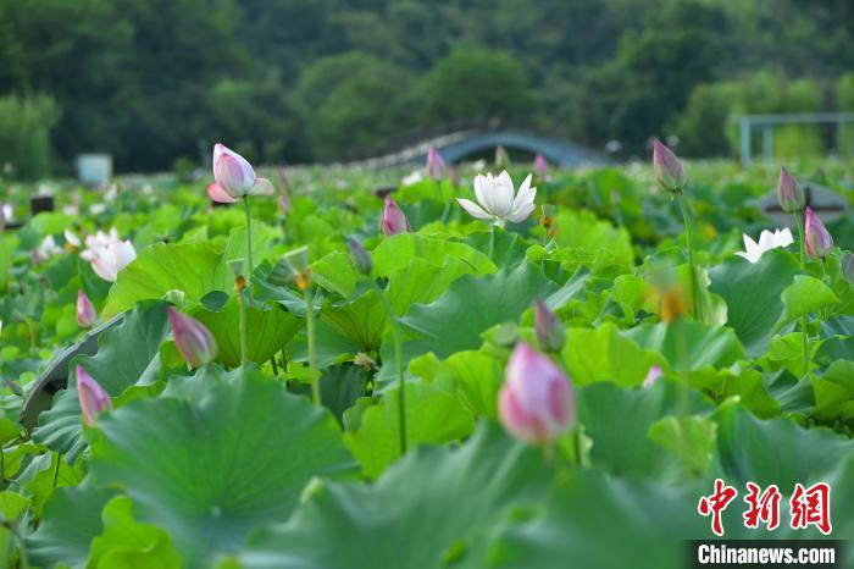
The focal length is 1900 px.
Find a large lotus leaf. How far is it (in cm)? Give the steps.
Pixel: (466, 314)
Opposite edges: (382, 358), (542, 274)
Span in the image = sqrt((542 - 382)**2 + (358 - 274)**2) = 181 px
True span ~ 41.7 cm
Distance = focal length * true span / span in the image = 1900 * 41.7 / 181 = 437.7 cm
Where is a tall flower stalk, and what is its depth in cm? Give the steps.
Pixel: (366, 270)
Opposite edges: (356, 241), (405, 453)
Span in the image = sqrt((405 - 356)**2 + (453 - 241)**2) = 218 px
True span ~ 49.6 cm
Distance = focal length * true span / span in the image = 1900 * 49.6 / 218 = 432.3 cm
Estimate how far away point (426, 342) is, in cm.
437.7
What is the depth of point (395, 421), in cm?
428.2
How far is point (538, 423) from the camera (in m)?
4.171
